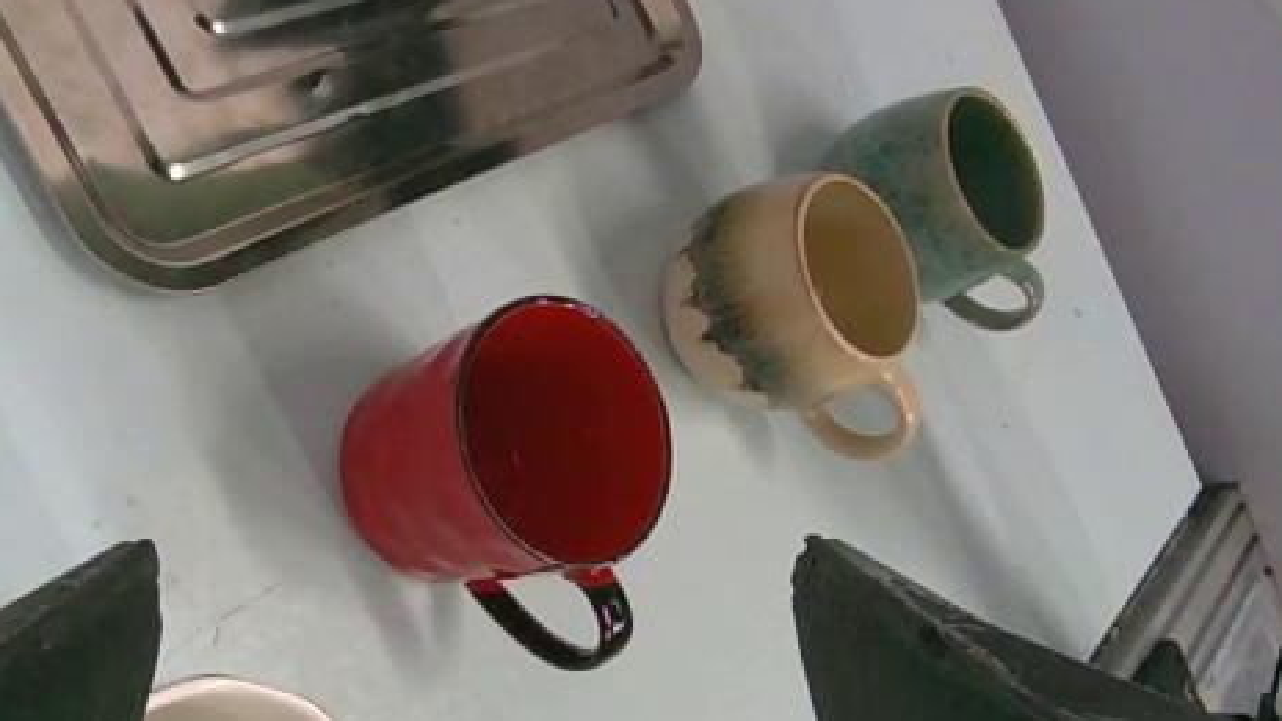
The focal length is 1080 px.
If the green mug @ <938, 158> were slid straight toward the red mug @ <509, 457>, would it move right or left across the image?
Answer: Left
In a frame centered on the green mug @ <938, 158> with image x pointing right, is the x coordinate of the red mug @ <509, 457> negative or positive?
Answer: Negative
